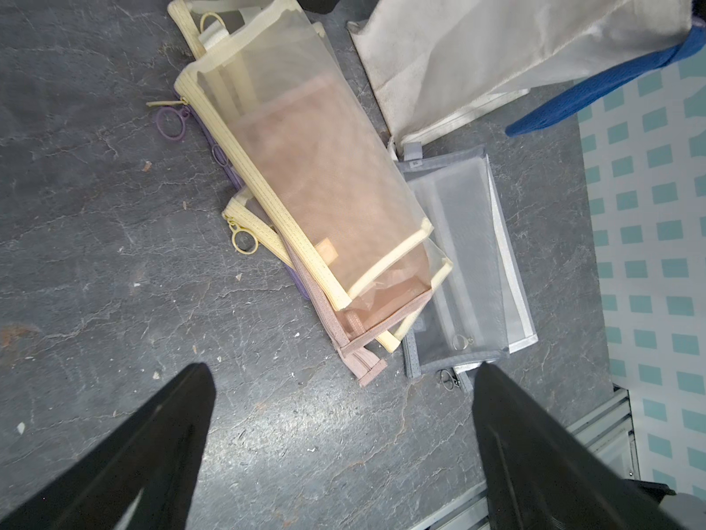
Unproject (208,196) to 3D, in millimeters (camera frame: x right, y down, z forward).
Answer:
(-128, -57, 253)

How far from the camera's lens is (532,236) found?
0.490 meters

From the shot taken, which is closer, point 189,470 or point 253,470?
point 189,470

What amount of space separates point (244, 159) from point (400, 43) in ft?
0.709

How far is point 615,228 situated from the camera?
59.6cm

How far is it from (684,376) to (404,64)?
0.665m

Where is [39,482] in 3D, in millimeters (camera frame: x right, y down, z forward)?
(-213, 138, 193)

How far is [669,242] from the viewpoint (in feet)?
1.760

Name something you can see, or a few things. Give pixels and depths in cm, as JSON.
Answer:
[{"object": "canvas bag", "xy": [460, 60], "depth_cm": 28.2}]

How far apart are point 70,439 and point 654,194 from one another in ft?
2.755

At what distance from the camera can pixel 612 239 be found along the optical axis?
602mm

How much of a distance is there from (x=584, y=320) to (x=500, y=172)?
306 mm

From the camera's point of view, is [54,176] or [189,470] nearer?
[189,470]

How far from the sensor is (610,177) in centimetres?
59.7

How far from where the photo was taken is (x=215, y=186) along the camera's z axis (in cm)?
25.6

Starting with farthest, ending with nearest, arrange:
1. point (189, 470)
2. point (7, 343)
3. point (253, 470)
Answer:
point (253, 470), point (7, 343), point (189, 470)

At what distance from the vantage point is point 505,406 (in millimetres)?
79

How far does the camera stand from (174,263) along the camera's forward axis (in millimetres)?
238
